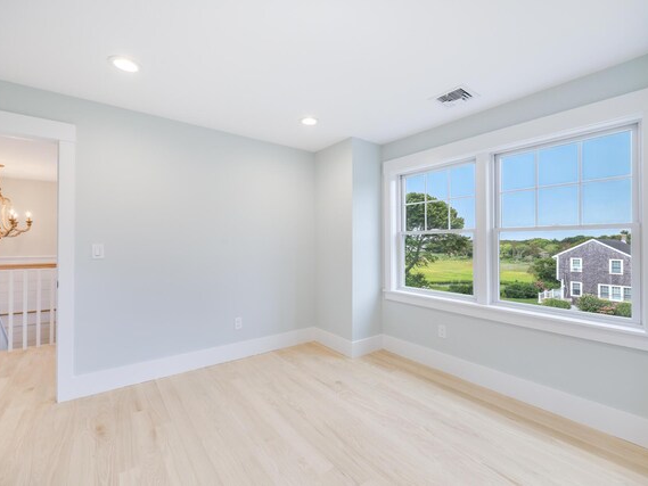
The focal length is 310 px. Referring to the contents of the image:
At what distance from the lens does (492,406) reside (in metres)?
2.40

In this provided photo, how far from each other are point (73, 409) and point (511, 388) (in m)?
3.42

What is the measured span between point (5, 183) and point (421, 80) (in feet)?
24.9

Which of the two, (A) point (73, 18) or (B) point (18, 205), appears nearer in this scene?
(A) point (73, 18)

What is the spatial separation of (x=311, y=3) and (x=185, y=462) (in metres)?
2.57

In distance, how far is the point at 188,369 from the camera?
295cm

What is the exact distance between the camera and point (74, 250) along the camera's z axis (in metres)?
2.41

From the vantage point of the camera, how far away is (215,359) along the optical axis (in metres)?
3.12

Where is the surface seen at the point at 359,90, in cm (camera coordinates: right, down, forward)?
(27, -119, 240)

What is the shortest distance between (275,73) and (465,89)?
56.9 inches

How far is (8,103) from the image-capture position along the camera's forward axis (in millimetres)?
2179

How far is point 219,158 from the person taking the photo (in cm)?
317

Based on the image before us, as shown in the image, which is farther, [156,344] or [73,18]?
[156,344]

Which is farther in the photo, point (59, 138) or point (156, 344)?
point (156, 344)

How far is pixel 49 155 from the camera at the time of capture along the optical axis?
4.29 metres

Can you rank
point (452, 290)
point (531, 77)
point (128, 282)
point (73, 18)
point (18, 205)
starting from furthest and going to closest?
point (18, 205) → point (452, 290) → point (128, 282) → point (531, 77) → point (73, 18)

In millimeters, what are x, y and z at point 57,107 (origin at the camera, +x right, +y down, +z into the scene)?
(-2094, -1063, 2350)

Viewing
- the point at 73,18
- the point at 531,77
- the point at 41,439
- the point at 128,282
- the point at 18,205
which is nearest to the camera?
the point at 73,18

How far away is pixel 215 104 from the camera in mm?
2580

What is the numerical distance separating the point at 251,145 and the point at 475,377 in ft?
10.5

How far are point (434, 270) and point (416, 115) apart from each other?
5.22ft

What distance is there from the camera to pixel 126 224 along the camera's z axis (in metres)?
2.65

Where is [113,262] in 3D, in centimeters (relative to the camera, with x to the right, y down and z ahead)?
(-181, 17, 258)
